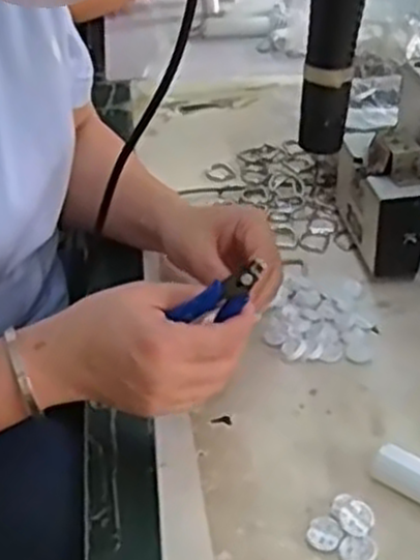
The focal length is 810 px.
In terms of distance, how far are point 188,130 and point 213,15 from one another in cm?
32.4

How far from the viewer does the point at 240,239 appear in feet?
1.937

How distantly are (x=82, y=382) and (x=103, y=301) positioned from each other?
0.052m

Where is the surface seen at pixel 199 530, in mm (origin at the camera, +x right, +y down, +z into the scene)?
(-6, 153, 490)

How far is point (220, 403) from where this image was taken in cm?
57.4

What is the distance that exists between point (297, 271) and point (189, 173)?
19.8 centimetres

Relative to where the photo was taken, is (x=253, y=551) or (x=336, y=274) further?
(x=336, y=274)

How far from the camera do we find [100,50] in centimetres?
111.3

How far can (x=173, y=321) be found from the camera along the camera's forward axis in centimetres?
50.3

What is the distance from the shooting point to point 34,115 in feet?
2.008

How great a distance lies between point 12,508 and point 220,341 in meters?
0.270

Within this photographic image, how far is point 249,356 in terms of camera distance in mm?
612

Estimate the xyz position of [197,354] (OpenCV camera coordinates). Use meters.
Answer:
(-0.008, 0.046, 0.497)

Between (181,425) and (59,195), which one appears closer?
(181,425)

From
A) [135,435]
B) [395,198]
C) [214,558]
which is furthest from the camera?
[395,198]

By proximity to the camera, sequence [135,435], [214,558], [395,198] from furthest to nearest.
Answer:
[395,198] > [135,435] > [214,558]

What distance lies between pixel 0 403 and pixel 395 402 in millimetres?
269

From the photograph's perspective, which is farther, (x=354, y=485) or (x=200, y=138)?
(x=200, y=138)

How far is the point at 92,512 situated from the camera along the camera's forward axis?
0.502m

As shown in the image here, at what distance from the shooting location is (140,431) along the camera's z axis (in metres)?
0.558

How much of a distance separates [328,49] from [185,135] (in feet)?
1.165

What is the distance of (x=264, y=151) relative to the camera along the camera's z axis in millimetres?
862

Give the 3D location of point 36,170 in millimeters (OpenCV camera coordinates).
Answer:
(-127, -81, 610)
